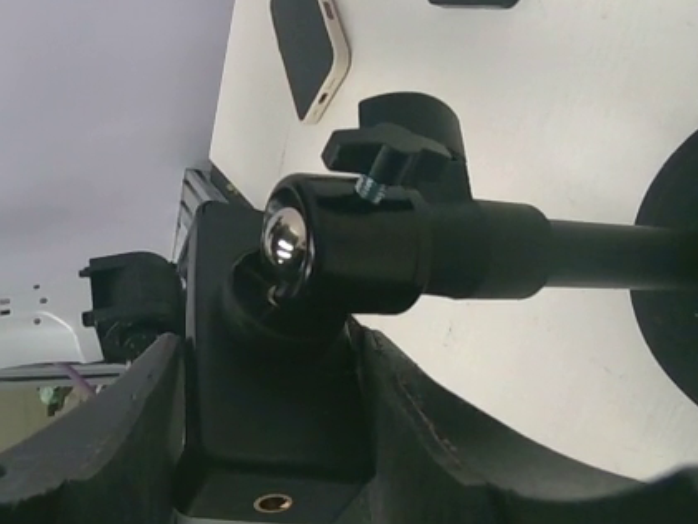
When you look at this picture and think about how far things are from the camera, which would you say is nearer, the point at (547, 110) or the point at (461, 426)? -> The point at (461, 426).
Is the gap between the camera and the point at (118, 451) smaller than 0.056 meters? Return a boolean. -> False
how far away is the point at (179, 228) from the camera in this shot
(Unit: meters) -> 0.847 meters.
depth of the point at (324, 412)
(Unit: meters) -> 0.127 meters.
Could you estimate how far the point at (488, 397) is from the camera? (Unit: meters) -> 0.330 meters.
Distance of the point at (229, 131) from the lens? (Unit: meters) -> 0.693 meters.
